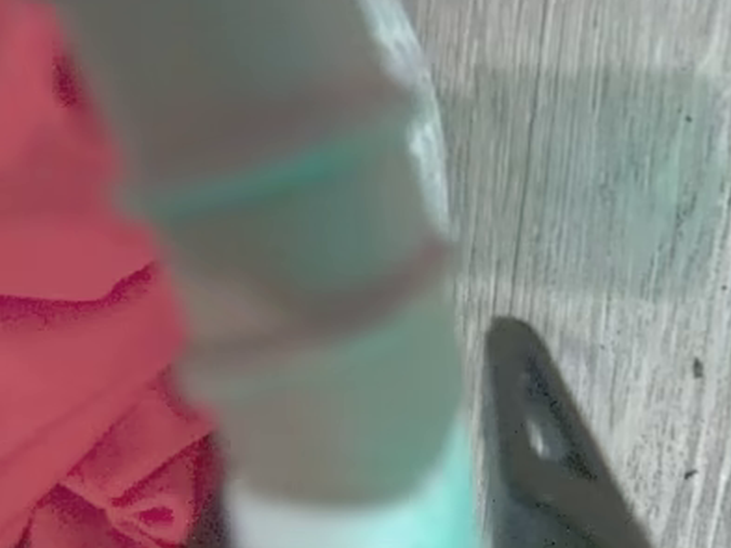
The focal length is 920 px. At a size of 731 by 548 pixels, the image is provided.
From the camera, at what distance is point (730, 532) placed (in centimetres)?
21.4

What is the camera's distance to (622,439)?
21.3cm

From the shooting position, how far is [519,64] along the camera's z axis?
0.192m

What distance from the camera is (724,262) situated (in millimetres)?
196

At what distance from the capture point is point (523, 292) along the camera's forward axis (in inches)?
8.16

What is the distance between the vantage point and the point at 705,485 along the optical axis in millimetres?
212

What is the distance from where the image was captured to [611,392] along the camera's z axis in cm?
21.0
